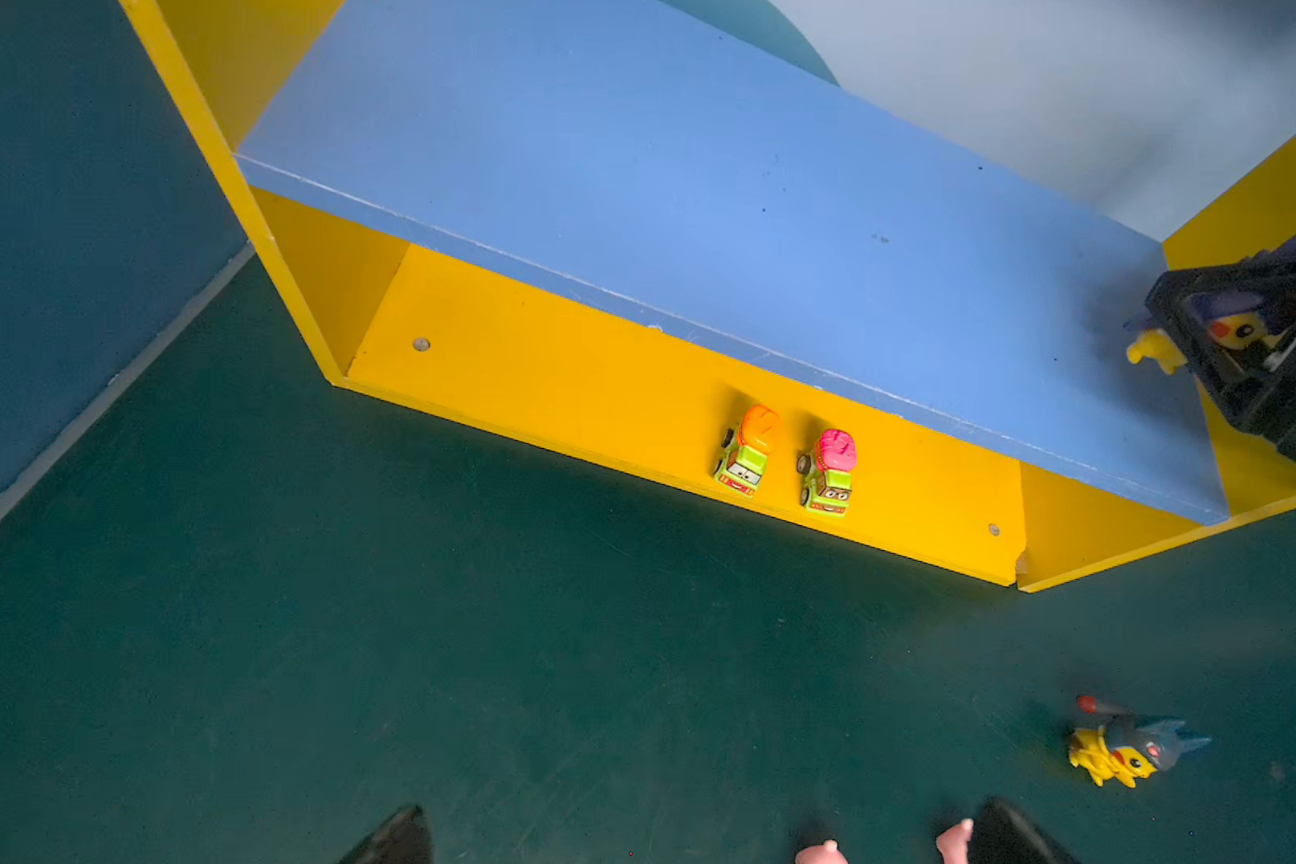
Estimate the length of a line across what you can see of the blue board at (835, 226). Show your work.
True size: about 42.7 cm
Opposite edges: (317, 41), (1122, 329)
Apparent size = sqrt((1122 - 317)^2 + (329 - 41)^2) = 855 px
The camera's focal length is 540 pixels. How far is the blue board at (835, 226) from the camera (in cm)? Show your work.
Depth = focal length * true size / apparent size = 540 * 42.7 / 855 = 27.0 cm
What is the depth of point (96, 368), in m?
0.303
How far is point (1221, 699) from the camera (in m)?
0.435
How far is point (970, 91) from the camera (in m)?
0.390
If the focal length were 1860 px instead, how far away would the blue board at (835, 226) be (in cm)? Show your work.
Depth = focal length * true size / apparent size = 1860 * 42.7 / 855 = 92.9 cm
